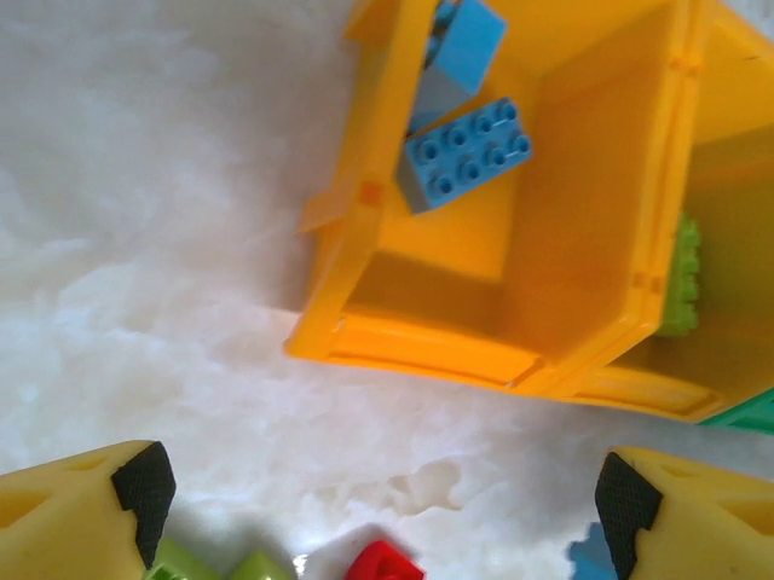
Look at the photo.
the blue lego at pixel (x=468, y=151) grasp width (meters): 0.03
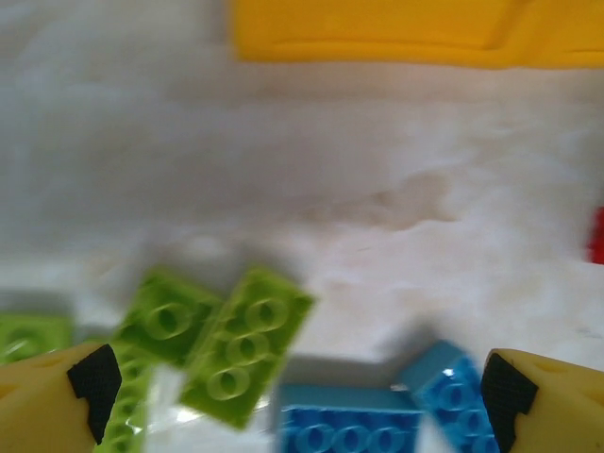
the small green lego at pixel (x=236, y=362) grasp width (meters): 0.03
